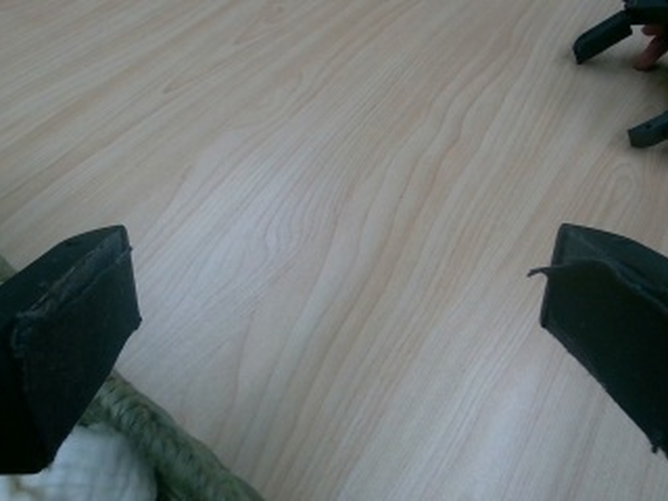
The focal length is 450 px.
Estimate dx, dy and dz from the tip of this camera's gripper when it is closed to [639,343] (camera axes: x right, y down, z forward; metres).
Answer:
(0.044, 0.012, -0.039)

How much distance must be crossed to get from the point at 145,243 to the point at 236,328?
0.250 ft

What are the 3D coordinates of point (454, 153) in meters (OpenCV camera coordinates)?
(0.083, -0.068, 0.322)

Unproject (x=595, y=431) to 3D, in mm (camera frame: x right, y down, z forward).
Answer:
(131, 91, 234)

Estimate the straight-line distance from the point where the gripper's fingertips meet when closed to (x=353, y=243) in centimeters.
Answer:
16.2

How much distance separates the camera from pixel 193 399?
216mm

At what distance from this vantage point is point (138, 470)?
17.5 centimetres

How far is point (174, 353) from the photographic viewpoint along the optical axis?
226 millimetres

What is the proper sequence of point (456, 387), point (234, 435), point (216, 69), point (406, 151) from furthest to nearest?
point (216, 69) → point (406, 151) → point (456, 387) → point (234, 435)

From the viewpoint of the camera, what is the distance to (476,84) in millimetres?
364

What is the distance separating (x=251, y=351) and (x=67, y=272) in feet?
0.556

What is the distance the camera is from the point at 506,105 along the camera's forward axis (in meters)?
0.354

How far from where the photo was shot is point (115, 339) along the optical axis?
83 mm

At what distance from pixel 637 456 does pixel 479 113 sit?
0.780ft

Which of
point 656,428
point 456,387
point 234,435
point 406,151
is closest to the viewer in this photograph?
point 656,428

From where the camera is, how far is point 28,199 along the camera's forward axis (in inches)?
10.30

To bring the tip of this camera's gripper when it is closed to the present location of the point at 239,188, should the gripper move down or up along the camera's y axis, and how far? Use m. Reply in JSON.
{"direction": "up", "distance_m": 0.041}

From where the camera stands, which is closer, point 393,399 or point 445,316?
point 393,399

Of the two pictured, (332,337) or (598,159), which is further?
(598,159)

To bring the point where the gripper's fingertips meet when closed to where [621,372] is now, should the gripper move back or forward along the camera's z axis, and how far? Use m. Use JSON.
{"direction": "back", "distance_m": 0.035}

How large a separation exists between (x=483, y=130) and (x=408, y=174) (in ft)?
0.250

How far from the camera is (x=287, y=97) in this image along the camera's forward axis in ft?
1.088

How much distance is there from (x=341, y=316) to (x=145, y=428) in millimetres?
154

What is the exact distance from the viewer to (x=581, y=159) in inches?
13.12

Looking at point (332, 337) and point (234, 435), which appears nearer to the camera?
point (234, 435)

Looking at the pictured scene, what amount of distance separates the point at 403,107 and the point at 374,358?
0.194 metres

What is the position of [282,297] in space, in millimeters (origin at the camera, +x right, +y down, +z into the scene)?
(-29, 26, 250)
